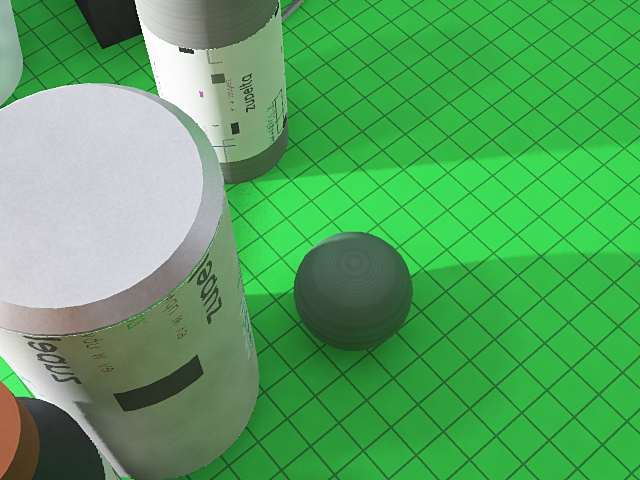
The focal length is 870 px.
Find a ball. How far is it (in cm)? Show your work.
Location: (353, 291)
Endpoints: (353, 231), (353, 350)
Span in the image = 350 - 231 = 119 px
Physical span ≈ 3.9 cm
Distance from the camera = focal length × physical span / span in the image = 870 × 3.9 / 119 = 28.5 cm
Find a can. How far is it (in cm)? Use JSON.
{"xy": [124, 276], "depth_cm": 17.9}
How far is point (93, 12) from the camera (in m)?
0.353
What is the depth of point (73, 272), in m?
0.179
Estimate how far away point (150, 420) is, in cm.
22.8
